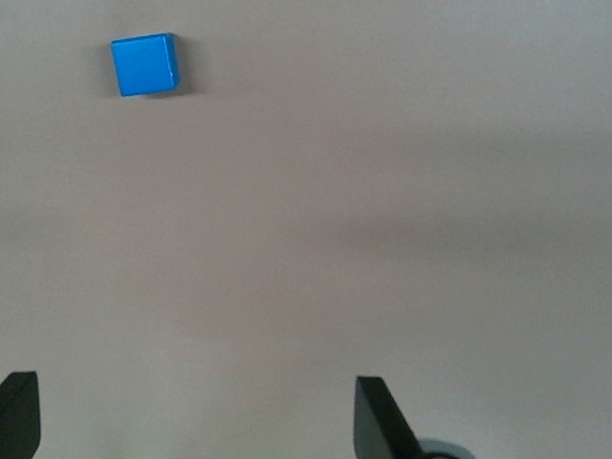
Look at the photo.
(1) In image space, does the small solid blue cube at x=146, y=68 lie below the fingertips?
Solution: No
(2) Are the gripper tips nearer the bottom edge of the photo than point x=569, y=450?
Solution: No
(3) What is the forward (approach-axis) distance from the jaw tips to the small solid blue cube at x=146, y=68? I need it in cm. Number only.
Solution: 33.7
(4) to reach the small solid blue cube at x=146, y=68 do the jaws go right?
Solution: No
